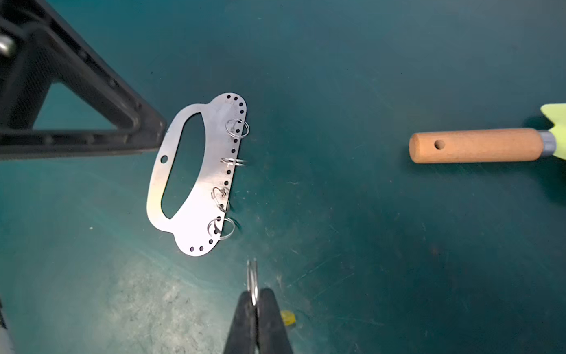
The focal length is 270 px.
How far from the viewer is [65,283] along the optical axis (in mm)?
234

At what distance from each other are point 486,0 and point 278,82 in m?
0.221

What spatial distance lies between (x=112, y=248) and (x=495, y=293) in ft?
0.967

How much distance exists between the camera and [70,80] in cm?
10.8

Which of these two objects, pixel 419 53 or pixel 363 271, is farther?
pixel 419 53

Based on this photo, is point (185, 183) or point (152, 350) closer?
point (152, 350)

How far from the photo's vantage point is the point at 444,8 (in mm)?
284

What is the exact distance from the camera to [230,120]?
0.266 metres

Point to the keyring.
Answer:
(217, 176)

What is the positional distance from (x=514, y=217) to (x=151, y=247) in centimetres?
28.2

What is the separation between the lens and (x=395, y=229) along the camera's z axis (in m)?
0.224

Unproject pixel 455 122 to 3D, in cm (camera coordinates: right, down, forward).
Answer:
(14.4, -4.4, 24.5)

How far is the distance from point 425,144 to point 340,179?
6.7cm

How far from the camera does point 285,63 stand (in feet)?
0.930

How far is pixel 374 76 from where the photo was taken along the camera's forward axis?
0.267 m

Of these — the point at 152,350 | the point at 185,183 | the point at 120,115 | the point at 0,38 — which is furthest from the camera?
the point at 185,183

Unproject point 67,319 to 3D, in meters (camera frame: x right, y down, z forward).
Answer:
(-0.182, 0.112, 0.225)

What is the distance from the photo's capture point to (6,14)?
8.1 centimetres
